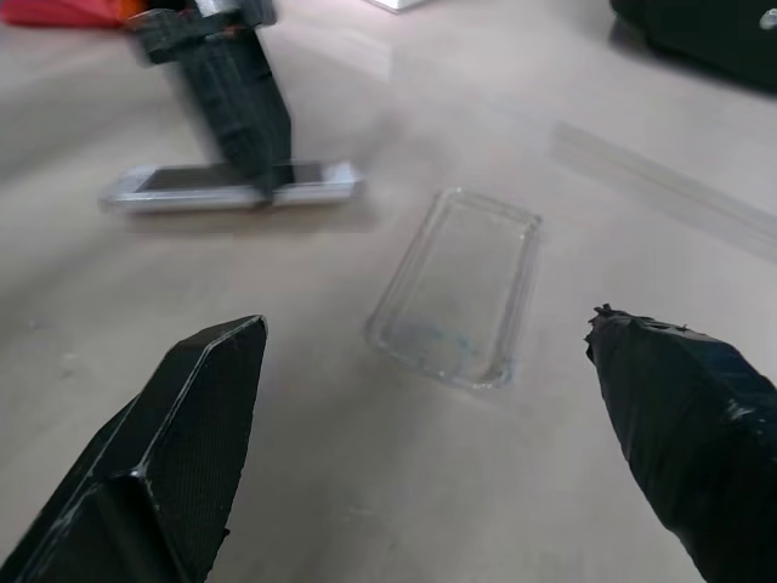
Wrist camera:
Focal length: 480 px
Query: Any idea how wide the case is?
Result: I'd put it at 0.065 m.
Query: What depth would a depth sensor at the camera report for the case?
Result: About 0.236 m from the camera.
